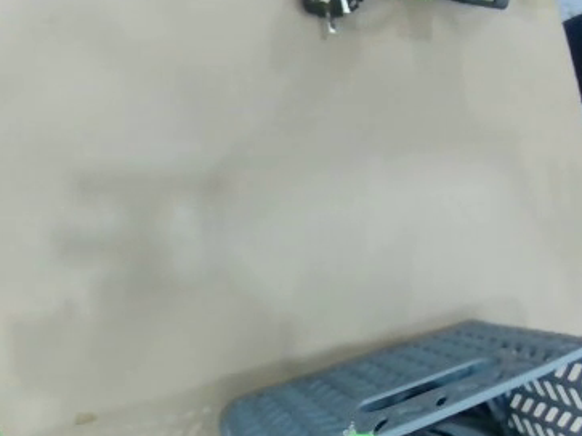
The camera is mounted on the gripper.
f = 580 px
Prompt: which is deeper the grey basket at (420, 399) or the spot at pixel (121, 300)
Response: The spot at pixel (121, 300)

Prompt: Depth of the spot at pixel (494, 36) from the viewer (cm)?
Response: 39.5 cm

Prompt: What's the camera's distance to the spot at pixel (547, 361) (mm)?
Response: 261 mm

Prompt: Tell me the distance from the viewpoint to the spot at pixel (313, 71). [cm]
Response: 35.1 cm

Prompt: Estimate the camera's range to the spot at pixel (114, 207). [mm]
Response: 314 mm

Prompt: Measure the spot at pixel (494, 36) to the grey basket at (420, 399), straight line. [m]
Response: 0.271 m

